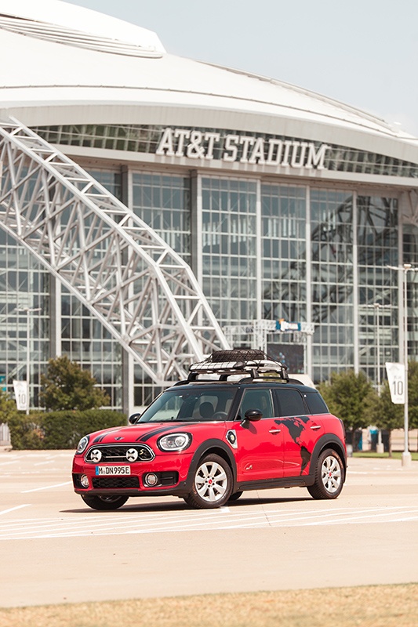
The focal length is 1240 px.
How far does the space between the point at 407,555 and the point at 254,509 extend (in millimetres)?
5958

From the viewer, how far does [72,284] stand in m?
57.4

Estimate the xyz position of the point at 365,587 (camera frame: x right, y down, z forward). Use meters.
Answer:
(1.11, 1.93, 8.73)

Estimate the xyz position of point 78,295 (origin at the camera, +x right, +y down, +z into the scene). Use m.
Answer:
(-5.83, -0.79, 55.47)

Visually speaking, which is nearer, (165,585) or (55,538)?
(165,585)

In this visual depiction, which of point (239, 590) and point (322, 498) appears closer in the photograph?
point (239, 590)

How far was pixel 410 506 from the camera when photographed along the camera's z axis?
1686cm

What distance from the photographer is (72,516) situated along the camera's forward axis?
15.9 m

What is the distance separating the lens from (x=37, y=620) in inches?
298

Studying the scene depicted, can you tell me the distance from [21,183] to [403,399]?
2288 cm

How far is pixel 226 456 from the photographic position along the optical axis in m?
16.9

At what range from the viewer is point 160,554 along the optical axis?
438 inches

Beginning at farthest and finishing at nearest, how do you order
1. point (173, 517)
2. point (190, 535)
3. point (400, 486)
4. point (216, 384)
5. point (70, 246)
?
point (70, 246), point (400, 486), point (216, 384), point (173, 517), point (190, 535)

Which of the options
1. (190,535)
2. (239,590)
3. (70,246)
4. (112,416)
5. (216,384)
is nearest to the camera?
(239,590)

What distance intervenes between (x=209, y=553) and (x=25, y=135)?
6431cm

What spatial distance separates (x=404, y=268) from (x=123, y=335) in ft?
41.6

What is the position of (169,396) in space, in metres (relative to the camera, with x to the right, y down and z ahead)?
(-0.59, 1.23, 18.22)

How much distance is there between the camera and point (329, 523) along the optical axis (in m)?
14.1

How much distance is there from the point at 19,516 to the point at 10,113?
6199 cm

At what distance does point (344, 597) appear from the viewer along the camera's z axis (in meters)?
8.25

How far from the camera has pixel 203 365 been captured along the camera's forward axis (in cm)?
1938

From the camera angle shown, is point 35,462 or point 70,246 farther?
point 70,246

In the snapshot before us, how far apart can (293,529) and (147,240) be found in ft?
134
